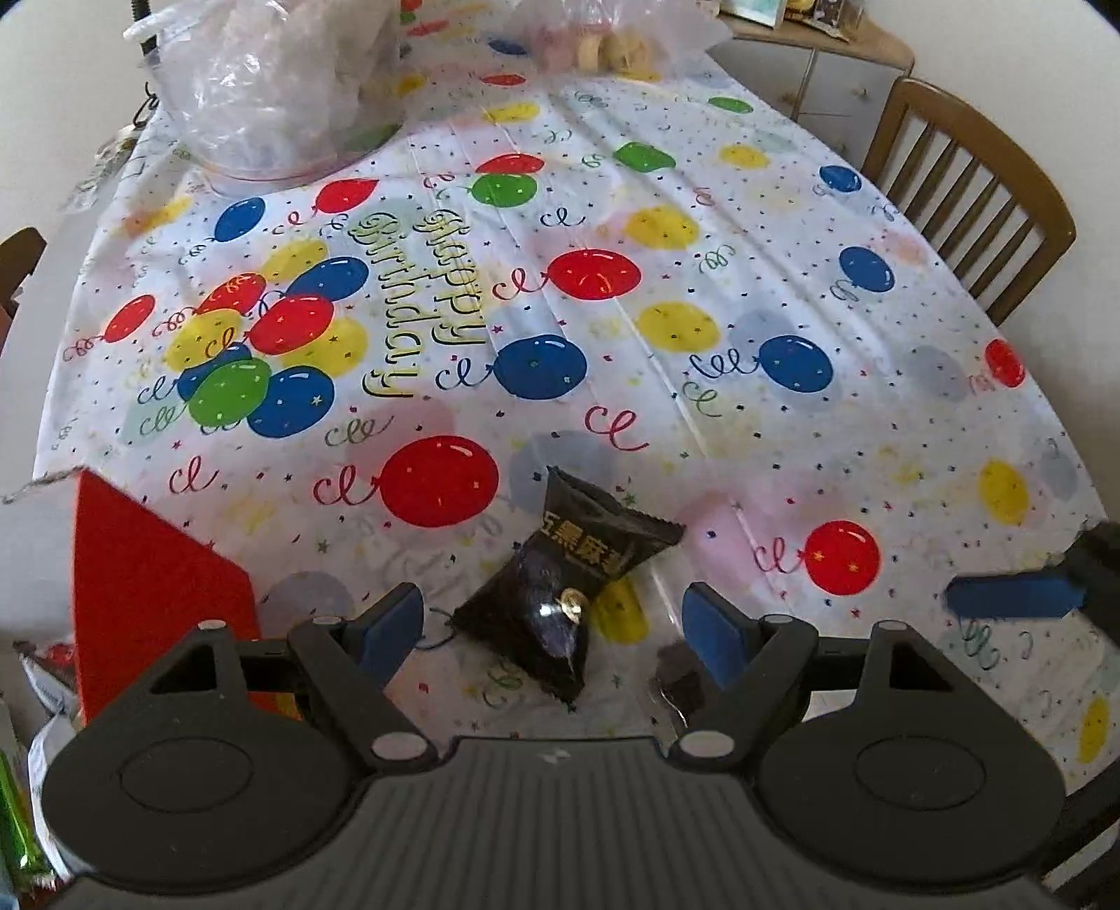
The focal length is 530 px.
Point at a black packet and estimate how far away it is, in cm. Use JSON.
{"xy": [530, 611], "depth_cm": 17.2}
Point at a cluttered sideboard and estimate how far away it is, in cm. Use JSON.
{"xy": [830, 83], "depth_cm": 60.2}
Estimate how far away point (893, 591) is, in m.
0.199
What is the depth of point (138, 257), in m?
0.287
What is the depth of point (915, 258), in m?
0.308
